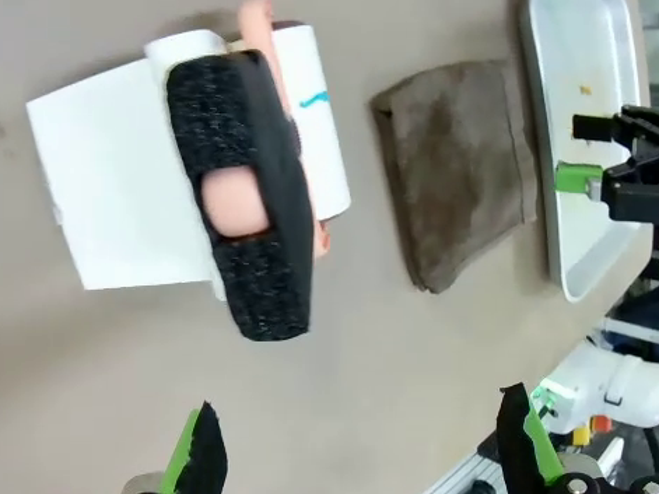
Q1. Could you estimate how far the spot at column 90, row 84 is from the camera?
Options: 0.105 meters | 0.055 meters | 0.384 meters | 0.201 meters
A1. 0.201 meters

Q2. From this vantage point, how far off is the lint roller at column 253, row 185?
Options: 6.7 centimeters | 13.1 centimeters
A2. 13.1 centimeters

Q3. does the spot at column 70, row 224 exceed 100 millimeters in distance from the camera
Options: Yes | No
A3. Yes

